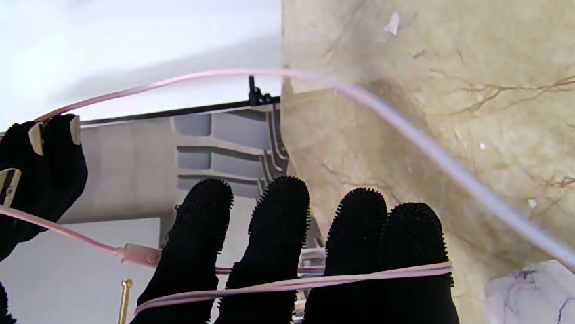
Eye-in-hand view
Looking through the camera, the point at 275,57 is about 64.8 inches away.
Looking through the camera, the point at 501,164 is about 10.2 inches away.
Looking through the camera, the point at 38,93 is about 57.8 inches away.
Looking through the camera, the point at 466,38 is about 10.9 inches away.
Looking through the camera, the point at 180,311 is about 3.9 inches away.
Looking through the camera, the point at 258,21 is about 60.6 inches away.
